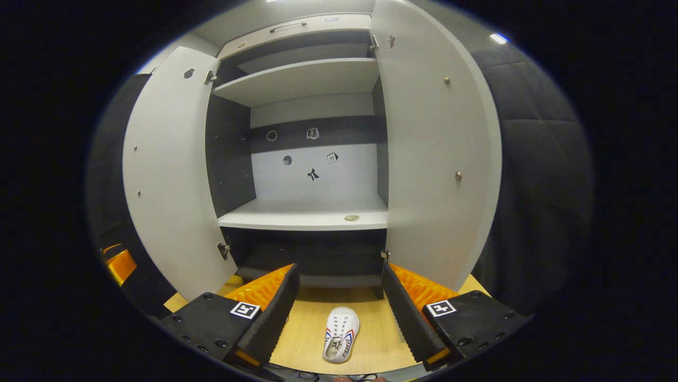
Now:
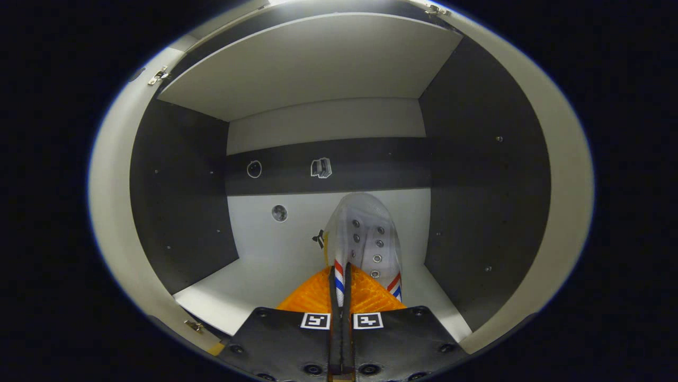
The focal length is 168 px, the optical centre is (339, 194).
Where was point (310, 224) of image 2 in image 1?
[306, 166]
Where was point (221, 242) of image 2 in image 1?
[247, 183]
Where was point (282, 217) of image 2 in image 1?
[289, 163]
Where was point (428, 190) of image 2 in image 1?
[375, 144]
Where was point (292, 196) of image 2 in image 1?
[295, 149]
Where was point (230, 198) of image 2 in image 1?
[253, 155]
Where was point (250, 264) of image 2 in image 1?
[268, 194]
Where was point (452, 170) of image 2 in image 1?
[381, 131]
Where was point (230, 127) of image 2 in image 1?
[251, 111]
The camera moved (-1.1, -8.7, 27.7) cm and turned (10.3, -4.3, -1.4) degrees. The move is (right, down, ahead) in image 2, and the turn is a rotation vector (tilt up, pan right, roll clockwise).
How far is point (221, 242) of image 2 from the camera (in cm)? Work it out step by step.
Same point in image 1: (247, 183)
Lens distortion: too large to triangulate
Depth ≈ 33.4 cm
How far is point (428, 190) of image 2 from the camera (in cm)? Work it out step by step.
Same point in image 1: (375, 144)
Lens distortion: too large to triangulate
Depth ≈ 32.3 cm
